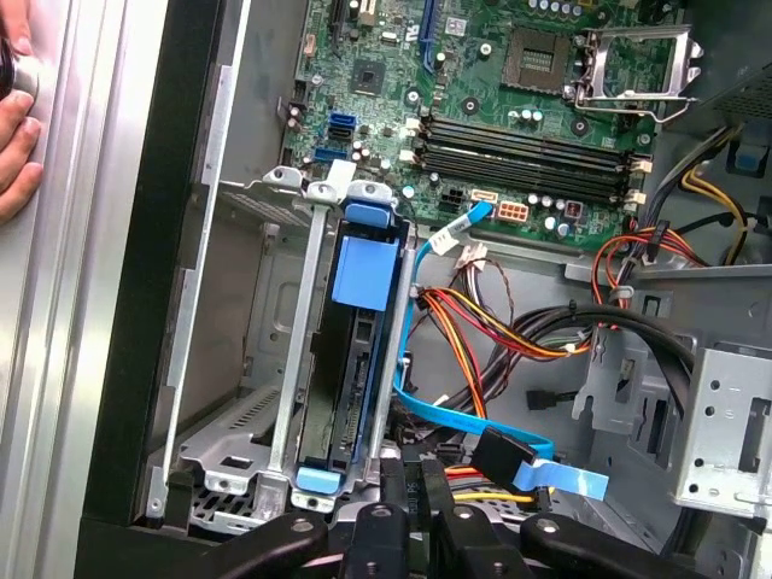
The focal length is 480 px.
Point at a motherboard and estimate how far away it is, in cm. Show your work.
Position in the image: (443, 95)
Endpoints: (297, 73), (655, 129)
Apparent size = sqrt((655 - 297)^2 + (129 - 73)^2) = 362 px
Physical size: about 24.6 cm
Depth = focal length * physical size / apparent size = 480 * 24.6 / 362 = 32.6 cm
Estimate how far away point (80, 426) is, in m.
0.351
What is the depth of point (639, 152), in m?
0.321
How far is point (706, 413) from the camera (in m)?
0.180
